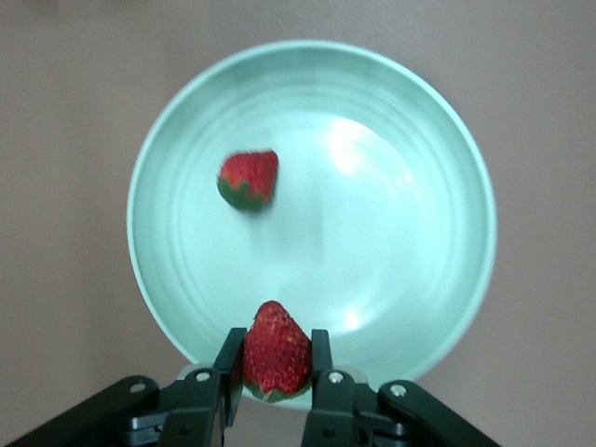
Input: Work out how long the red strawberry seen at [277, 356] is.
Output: Around 3.8 centimetres.
